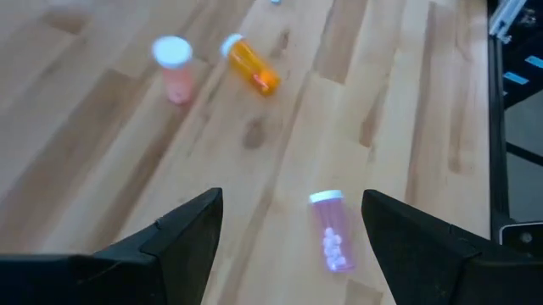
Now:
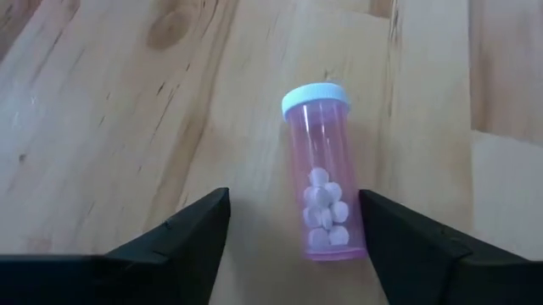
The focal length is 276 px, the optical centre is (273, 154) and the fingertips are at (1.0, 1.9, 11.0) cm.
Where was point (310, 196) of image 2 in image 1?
[326, 242]
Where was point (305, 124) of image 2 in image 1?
[323, 209]
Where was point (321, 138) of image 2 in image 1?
[330, 215]
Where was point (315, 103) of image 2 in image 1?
[327, 200]
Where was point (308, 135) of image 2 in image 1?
[326, 216]
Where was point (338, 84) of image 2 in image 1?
[339, 188]
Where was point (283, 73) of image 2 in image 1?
[312, 175]
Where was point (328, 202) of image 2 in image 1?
[335, 245]
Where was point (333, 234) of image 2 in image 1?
[338, 260]
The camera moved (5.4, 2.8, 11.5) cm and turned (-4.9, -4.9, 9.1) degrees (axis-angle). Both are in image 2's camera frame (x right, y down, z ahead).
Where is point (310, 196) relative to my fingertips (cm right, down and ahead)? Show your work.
Match in image 1: (326, 242)
Lens distortion: small
Corrected for the turn = (326, 242) rotated by (4.9, 4.9, -9.1) degrees = (361, 207)
Parallax in x = 361 - 310 = 51 px
Pixels from centre = 361 - 273 = 88 px
Depth = (focal length · move right - pixels from centre · move ahead) / parallax = (276 · 5.4 - 88 · 11.5) / 51 = (1490.4 - 1012) / 51 = 478.4 / 51 = 9.4 cm
Right of the camera = (x - centre x) · depth / focal length = (310 - 273) · 9.4 / 276 = 1.3 cm
Down from the camera = (y - centre y) · depth / focal length = (196 - 154) · 9.4 / 276 = 1.4 cm
Offset = (right, down, depth) - fingertips = (1.3, 1.4, 9.4) - (1.0, 1.9, 11.0) = (0.3, -0.5, -1.6) cm
If I closed now, would that point be between the fingertips? yes
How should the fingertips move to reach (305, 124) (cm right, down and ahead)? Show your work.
Match in image 1: (323, 209)
Lens distortion: small
Corrected for the turn = (323, 209) rotated by (4.9, 4.9, -9.1) degrees = (353, 175)
Parallax in y = 175 - 124 = 51 px
Pixels from centre = 175 - 154 = 21 px
Depth = (focal length · move down - pixels from centre · move ahead) / parallax = (276 · 2.8 - 21 · 11.5) / 51 = (772.8 - 241.5) / 51 = 531.3 / 51 = 10.4 cm
Right of the camera = (x - centre x) · depth / focal length = (305 - 273) · 10.4 / 276 = 1.2 cm
Down from the camera = (y - centre y) · depth / focal length = (124 - 154) · 10.4 / 276 = -1.1 cm
Offset = (right, down, depth) - fingertips = (1.2, -1.1, 10.4) - (1.0, 1.9, 11.0) = (0.2, -3.0, -0.6) cm
If I closed now, would that point be between the fingertips? no
